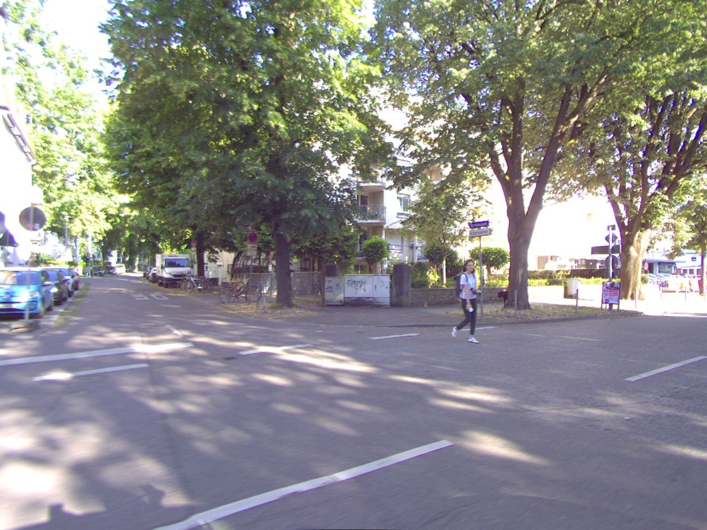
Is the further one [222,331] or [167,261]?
[167,261]

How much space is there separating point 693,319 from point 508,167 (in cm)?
721

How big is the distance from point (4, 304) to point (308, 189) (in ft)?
29.7

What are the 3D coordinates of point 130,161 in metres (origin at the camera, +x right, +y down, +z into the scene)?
(-12.53, -5.58, 24.49)

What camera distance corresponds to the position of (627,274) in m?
21.4

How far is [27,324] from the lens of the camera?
10.5 m

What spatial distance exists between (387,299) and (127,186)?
1960cm

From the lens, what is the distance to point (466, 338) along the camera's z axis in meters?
8.87

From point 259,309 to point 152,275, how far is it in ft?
102

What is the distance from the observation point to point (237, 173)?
13.1 meters

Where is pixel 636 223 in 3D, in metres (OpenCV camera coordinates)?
(13.94, -1.98, 21.37)

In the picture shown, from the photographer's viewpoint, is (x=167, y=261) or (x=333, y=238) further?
(x=167, y=261)

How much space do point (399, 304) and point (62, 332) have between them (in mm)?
10206

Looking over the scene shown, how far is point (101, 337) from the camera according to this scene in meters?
9.40

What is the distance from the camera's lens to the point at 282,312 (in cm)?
1417

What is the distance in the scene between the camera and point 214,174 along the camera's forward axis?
14.4 metres

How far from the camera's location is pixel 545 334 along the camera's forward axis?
9620 mm

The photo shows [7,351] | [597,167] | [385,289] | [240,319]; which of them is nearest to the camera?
[7,351]

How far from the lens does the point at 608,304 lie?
56.3ft

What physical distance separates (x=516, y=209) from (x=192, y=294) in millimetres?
16238

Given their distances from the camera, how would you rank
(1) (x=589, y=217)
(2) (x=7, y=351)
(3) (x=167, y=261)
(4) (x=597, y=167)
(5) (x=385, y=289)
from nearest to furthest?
(2) (x=7, y=351), (5) (x=385, y=289), (4) (x=597, y=167), (3) (x=167, y=261), (1) (x=589, y=217)

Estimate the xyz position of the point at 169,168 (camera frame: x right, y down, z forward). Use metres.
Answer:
(-10.61, -5.37, 25.20)

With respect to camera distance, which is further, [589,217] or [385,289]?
[589,217]
